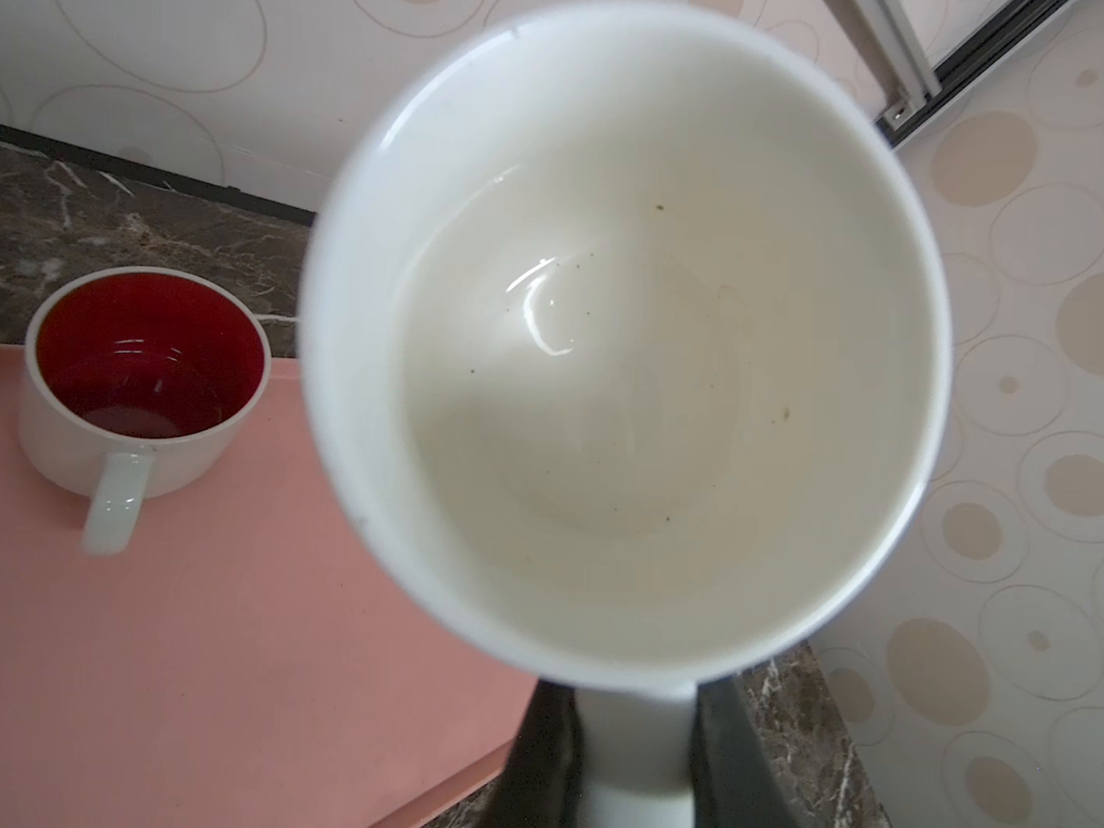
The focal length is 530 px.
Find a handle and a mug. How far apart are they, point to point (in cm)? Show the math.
Handle: pixel (124, 477), depth ≈ 22.0 cm
Mug: pixel (149, 356), depth ≈ 27.6 cm
Difference across the image ≈ 6.3 cm
Depth difference = 27.6 − 22.0 = 5.6 cm
Straight-line distance = √(difference across the image² + depth difference²) = √(6.3² + 5.6²) = 8.4 cm
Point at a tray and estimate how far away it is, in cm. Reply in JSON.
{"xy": [212, 679], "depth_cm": 25.5}
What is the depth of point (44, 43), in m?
0.321
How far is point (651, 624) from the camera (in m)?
0.068
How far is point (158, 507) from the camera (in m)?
0.275
